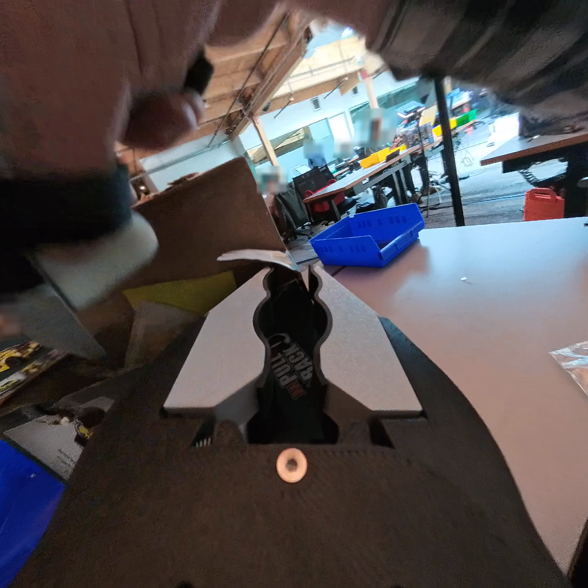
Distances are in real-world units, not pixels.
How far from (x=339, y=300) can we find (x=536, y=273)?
0.515m

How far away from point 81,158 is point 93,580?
9.9 centimetres

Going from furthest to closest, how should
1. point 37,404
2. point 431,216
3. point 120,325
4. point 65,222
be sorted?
point 431,216 → point 120,325 → point 37,404 → point 65,222

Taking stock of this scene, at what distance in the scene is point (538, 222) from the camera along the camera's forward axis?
0.553 meters

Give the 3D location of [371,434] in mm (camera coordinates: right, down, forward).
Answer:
(20, 36, 63)

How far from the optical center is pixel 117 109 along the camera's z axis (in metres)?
0.072

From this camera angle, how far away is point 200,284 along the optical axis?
7.24 inches

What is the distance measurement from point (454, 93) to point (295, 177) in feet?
14.123

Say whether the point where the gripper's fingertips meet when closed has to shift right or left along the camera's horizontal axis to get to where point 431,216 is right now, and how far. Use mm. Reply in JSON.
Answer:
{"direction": "right", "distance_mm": 1613}

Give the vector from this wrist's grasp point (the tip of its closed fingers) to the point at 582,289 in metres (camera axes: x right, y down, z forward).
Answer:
(0.421, 0.009, 0.208)

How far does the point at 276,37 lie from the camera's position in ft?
14.841

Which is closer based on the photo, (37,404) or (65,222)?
(65,222)

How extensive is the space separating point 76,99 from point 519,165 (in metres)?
1.979

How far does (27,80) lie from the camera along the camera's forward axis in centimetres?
6.1

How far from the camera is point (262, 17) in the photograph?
0.089m

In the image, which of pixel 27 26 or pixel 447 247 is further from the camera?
pixel 447 247

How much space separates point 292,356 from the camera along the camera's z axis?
0.145 metres

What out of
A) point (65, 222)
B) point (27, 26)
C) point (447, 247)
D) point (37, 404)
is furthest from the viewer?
point (447, 247)

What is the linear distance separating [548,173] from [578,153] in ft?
3.051

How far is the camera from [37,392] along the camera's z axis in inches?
5.82

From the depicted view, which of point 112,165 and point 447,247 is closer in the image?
point 112,165

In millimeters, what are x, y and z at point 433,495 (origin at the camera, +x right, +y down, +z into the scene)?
(26, 37, 45)

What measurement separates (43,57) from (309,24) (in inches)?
206.13

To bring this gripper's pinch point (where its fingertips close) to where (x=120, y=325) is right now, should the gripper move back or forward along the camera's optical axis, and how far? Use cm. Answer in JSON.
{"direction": "forward", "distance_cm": 2.9}

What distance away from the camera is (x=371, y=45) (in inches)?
3.96

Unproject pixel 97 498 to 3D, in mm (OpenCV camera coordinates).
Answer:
(-38, 40, 48)

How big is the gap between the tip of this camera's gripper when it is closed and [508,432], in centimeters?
28.9
